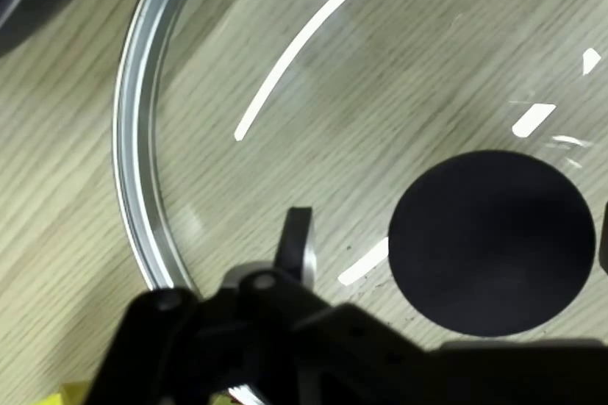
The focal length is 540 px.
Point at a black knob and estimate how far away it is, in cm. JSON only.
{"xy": [491, 244], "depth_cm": 15.0}
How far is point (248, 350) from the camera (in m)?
0.108
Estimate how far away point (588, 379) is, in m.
0.085
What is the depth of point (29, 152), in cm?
23.2
